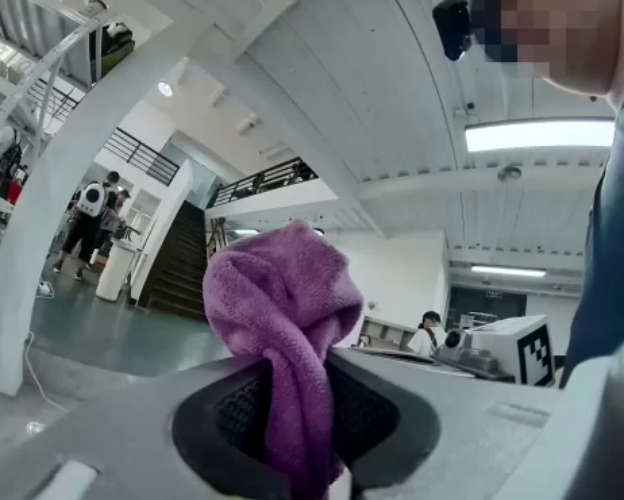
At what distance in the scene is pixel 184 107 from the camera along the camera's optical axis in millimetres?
5414

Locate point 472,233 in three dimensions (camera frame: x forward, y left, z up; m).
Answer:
(2.777, -2.534, 0.263)

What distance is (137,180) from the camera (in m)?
4.84

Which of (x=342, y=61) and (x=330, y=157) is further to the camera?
(x=330, y=157)

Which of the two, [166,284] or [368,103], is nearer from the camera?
[368,103]

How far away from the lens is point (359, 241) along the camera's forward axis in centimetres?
383.8

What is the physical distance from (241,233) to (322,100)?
465.9 cm

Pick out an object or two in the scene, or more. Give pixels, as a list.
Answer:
- purple cloth (281,299)

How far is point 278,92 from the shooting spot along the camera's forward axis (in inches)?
62.34

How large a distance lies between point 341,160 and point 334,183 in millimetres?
290

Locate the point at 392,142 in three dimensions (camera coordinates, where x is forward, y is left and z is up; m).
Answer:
(1.856, -0.819, 1.084)

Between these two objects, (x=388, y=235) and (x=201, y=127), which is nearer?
(x=388, y=235)

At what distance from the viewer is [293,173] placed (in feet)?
13.41

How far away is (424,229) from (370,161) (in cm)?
164.9

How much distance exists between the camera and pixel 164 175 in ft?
18.91

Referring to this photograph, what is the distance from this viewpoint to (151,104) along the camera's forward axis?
4.75 metres

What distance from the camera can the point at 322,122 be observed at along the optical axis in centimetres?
187.8

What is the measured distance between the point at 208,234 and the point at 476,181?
6.21 meters
